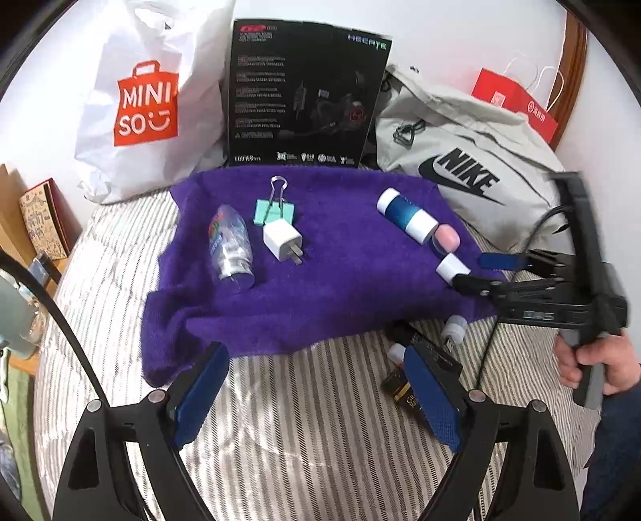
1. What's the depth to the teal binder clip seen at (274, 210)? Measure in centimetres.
25.7 centimetres
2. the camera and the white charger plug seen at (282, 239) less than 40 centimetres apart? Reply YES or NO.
YES
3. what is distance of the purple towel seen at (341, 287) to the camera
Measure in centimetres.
22.8 centimetres
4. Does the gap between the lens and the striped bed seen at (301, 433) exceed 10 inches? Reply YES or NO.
NO
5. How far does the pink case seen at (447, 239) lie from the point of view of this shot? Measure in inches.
10.1 inches
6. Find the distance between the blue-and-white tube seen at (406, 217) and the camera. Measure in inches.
10.7 inches
